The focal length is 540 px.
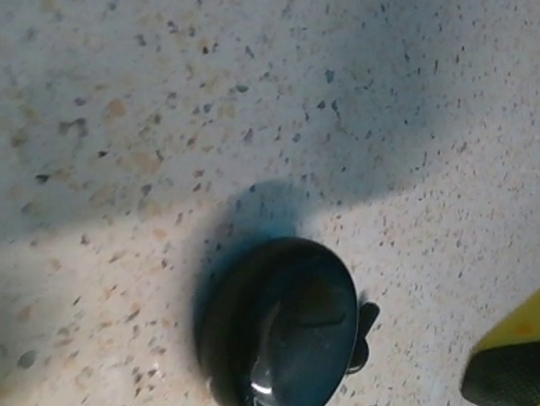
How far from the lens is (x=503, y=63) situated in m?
0.271

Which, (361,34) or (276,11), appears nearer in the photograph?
(276,11)

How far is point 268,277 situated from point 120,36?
0.059m

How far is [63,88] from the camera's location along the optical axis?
96 mm

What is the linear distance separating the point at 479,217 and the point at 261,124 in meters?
0.172

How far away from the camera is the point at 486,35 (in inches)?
9.80

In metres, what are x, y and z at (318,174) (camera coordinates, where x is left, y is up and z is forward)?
(-0.014, 0.008, 0.161)

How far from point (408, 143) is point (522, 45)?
0.425 ft

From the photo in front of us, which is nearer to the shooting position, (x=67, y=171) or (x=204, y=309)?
(x=67, y=171)

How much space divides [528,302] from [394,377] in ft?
0.302

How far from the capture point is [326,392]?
137mm

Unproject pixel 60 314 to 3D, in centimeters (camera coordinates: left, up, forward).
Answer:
(4.0, -2.1, 10.0)

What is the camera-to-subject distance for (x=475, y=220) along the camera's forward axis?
0.269 meters

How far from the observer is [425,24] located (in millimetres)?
202

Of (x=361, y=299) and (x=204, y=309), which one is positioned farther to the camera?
(x=361, y=299)

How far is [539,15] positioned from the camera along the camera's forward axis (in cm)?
30.5

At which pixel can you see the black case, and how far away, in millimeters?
(279, 330), 122 millimeters

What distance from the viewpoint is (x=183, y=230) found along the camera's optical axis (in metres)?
0.122
